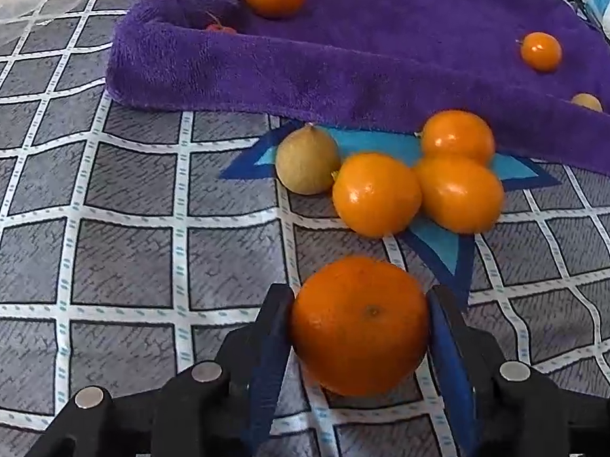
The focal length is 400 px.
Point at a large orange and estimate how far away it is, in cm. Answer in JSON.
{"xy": [360, 328], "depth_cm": 9.7}
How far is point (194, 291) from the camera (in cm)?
12.5
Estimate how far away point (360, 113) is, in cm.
18.7
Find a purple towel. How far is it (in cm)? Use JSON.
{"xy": [399, 46], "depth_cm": 24.9}
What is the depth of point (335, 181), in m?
0.151
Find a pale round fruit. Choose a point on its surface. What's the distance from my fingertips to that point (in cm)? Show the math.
Where the fingertips would meet: at (359, 297), depth: about 13.1 cm
Pale round fruit: at (307, 159), depth: about 15.1 cm
Ahead = object depth - fingertip depth = 15.1 - 13.1 = 2.0 cm
Right of the fingertips: about -1.9 cm
Down from the fingertips: about -4.7 cm
Distance = sqrt(ahead^2 + right^2 + down^2) = sqrt(2.0^2 + (-1.9)^2 + (-4.7)^2) = 5.4 cm
